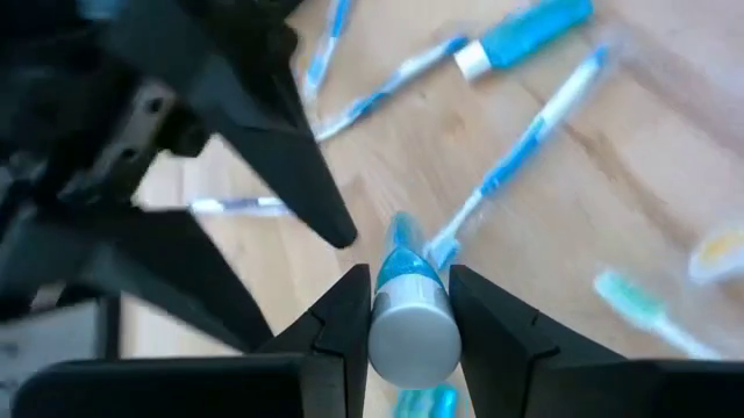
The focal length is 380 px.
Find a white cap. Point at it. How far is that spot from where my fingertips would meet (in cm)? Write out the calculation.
Where the fingertips would meet: at (409, 278), depth ≈ 11.0 cm
White cap: at (471, 58), depth ≈ 27.7 cm
Forward = object depth - fingertip depth = 27.7 - 11.0 = 16.7 cm
Right of the fingertips ≈ 6.1 cm
Down from the fingertips ≈ -13.3 cm
Distance = √(forward² + right² + down²) = √(16.7² + 6.1² + (-13.3)²) = 22.2 cm
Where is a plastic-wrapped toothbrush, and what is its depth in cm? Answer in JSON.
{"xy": [422, 63], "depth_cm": 31.4}
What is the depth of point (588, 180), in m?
0.22
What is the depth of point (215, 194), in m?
0.42
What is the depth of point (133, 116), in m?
0.12
